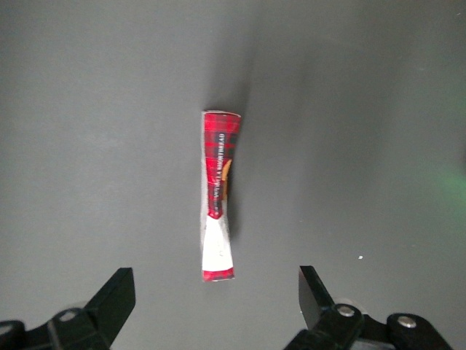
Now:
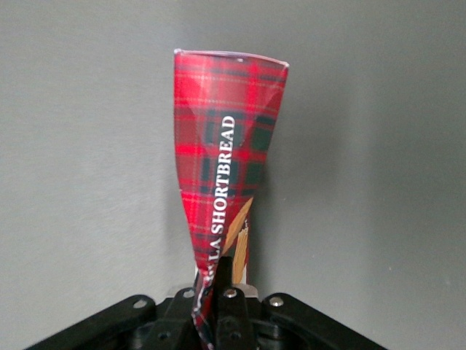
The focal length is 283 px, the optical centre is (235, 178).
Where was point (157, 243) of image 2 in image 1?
[183, 188]
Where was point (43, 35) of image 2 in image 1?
[144, 73]
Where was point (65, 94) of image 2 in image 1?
[149, 104]
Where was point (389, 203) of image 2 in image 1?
[306, 186]
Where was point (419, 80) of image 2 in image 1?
[332, 125]
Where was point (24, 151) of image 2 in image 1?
[124, 130]
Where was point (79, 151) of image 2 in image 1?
[152, 134]
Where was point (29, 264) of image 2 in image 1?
[116, 188]
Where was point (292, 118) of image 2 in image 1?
[263, 135]
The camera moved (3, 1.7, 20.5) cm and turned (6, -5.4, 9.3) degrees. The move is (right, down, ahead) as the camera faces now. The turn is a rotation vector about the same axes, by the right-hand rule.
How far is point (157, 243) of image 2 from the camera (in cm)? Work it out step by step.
Same point in image 1: (183, 188)
Lens distortion: small
With the camera's turn undone = (183, 188) rotated by (-6, 5.4, -9.3) degrees = (214, 224)
Disparity in x = 214 - 157 = 57 px
Pixels from centre = 214 - 235 = -21 px
Depth = (focal length · move right - pixels from centre · move ahead) / disparity = (283 · 3 - (-21) · 20.5) / 57 = (849 - (-430.5)) / 57 = 1279.5 / 57 = 22.4 cm
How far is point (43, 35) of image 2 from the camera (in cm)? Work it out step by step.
Same point in image 1: (144, 73)
Lens distortion: small
With the camera's turn undone = (144, 73) rotated by (-6, 5.4, -9.3) degrees = (162, 121)
Disparity in x = 162 - 43 = 119 px
Pixels from centre = 162 - 235 = -73 px
Depth = (focal length · move right - pixels from centre · move ahead) / disparity = (283 · 3 - (-73) · 20.5) / 119 = (849 - (-1496.5)) / 119 = 2345.5 / 119 = 19.7 cm
